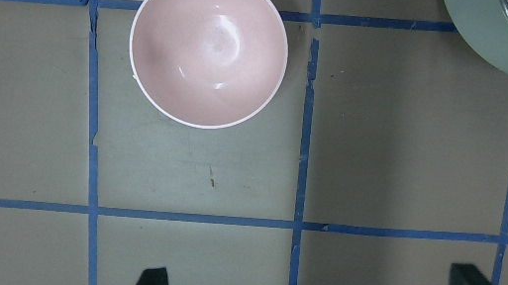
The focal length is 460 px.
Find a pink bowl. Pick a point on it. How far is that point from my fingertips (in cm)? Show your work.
Where the fingertips would meet: pixel (305, 278), depth ≈ 16.0 cm
Pink bowl: pixel (209, 41), depth ≈ 48.9 cm
Ahead = object depth − fingertip depth = 48.9 − 16.0 = 32.9 cm
Right of the fingertips ≈ -7.8 cm
Down from the fingertips ≈ -13.4 cm
Straight-line distance = √(ahead² + right² + down²) = √(32.9² + (-7.8)² + (-13.4)²) = 36.4 cm
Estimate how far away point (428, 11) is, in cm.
48.6
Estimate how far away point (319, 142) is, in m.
0.52
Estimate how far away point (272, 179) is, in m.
0.53
